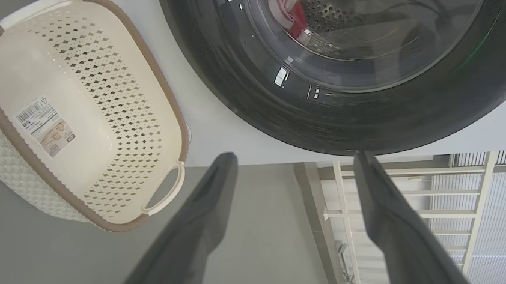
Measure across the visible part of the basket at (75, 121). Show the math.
True size ≈ 28.1 cm
Edge pixels: (0, 21), (148, 216)
Size in pixels = √((148 − 0)² + (216 − 21)²) = 245 px
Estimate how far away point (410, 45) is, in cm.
41.7
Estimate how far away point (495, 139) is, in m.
0.46
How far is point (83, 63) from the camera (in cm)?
46.4
